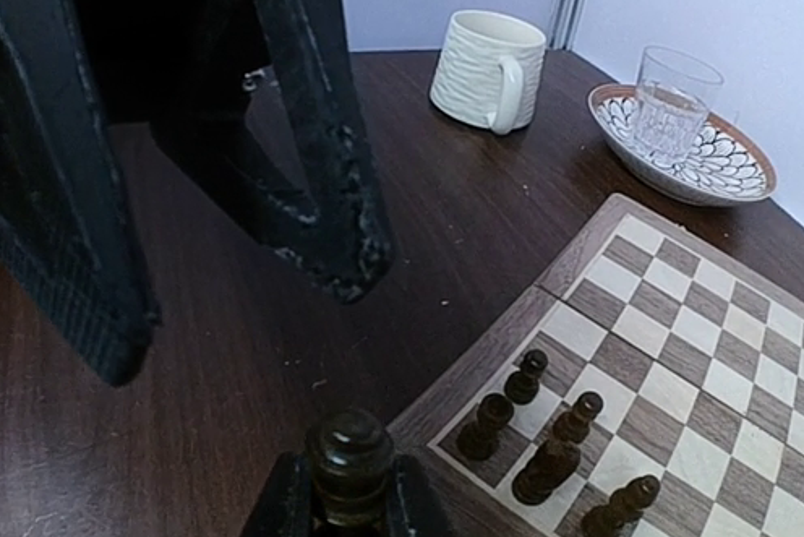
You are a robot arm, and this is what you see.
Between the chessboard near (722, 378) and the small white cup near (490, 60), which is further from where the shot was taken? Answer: My answer is the small white cup.
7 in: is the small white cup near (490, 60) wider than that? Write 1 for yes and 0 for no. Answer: 0
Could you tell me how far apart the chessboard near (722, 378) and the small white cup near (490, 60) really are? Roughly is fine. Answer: About 31 cm, straight-line.
